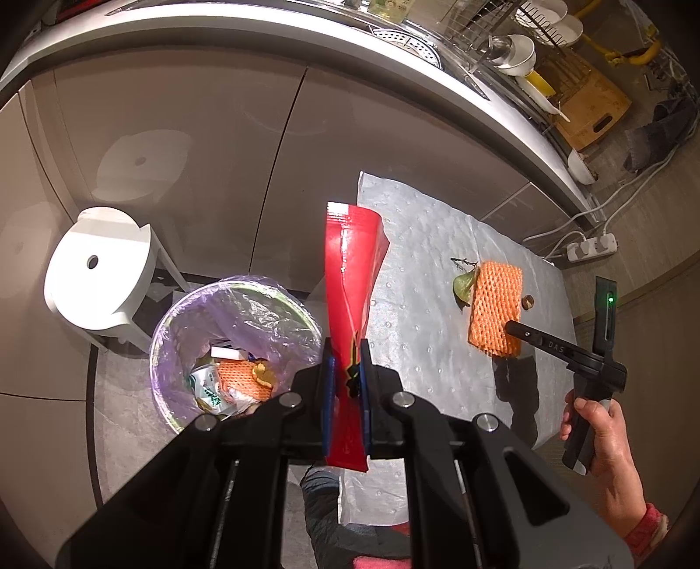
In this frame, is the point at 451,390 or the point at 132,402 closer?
the point at 451,390

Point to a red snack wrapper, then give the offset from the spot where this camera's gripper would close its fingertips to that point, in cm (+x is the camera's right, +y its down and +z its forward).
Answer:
[351, 281], offset (0.2, -3.6, -2.3)

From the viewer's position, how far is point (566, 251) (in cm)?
57.8

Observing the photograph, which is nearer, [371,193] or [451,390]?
[451,390]

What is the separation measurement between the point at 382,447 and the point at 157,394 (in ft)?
1.164

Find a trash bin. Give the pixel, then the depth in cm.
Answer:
(175, 324), 33.2 cm

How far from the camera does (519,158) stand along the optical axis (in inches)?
14.54

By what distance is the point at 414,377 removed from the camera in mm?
261

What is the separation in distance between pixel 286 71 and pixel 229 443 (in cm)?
37.5

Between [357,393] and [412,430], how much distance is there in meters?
0.039

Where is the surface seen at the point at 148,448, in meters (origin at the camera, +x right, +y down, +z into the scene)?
(-0.655, 0.542, 0.590)

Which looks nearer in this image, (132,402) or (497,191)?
(497,191)

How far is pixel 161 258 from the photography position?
0.588 metres

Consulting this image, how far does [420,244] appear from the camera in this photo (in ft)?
1.108

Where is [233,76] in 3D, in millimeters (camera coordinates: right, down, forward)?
(-146, -274, 252)

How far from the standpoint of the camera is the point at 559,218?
497mm

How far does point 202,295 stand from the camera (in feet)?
1.165

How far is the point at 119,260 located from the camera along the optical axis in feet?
1.356

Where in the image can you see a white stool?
[100, 270]

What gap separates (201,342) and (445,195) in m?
0.525
